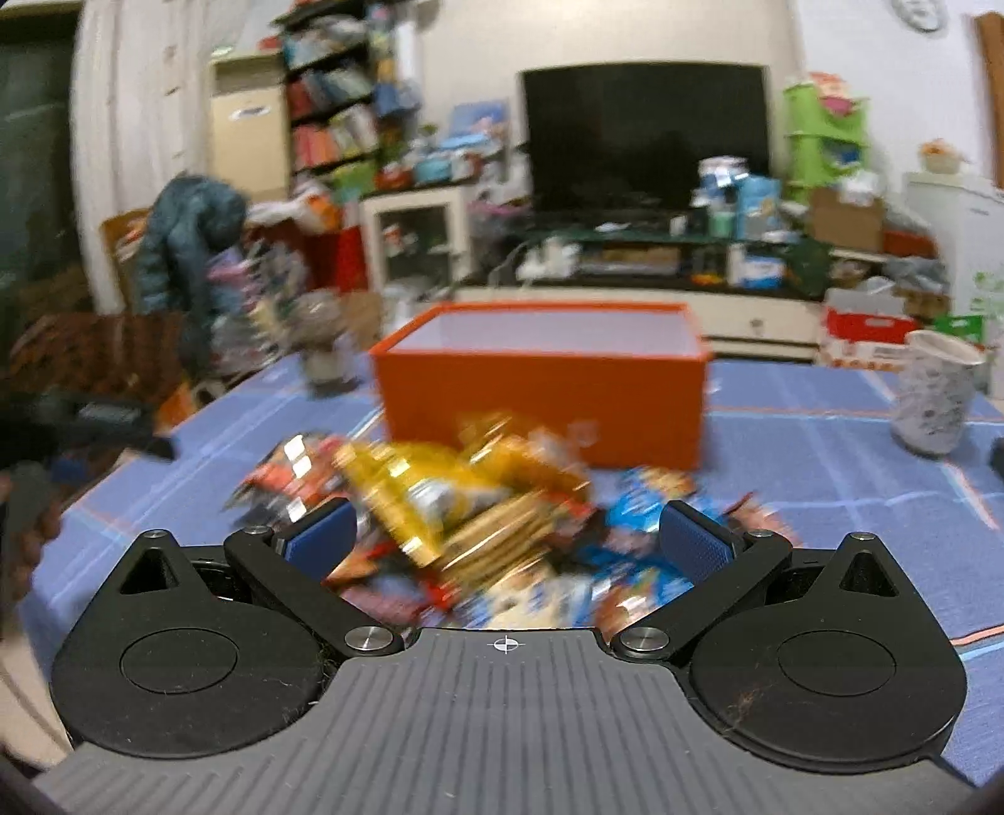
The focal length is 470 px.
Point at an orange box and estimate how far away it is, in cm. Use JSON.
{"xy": [612, 375], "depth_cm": 33.8}
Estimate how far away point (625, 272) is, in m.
1.612
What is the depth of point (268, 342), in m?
1.443
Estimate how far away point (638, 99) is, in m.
1.527
